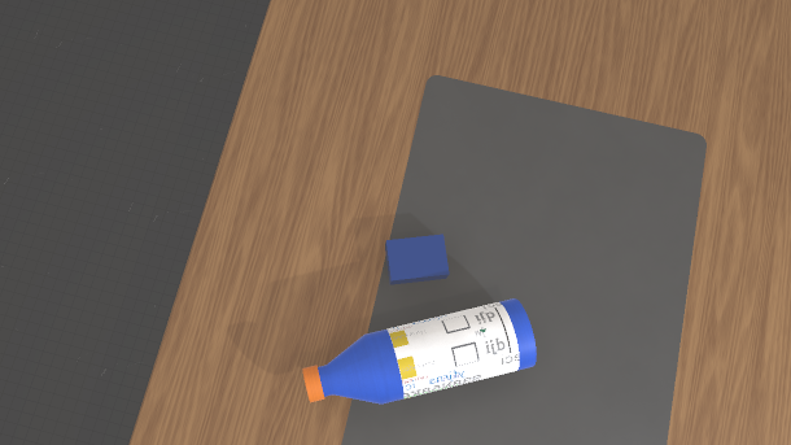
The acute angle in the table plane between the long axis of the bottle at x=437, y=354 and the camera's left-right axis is 14°.
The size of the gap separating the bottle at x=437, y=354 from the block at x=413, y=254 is 0.037 metres.
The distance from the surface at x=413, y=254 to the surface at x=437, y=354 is 0.104 metres.
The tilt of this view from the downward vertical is 16°.
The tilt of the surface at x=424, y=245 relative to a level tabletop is 0°.
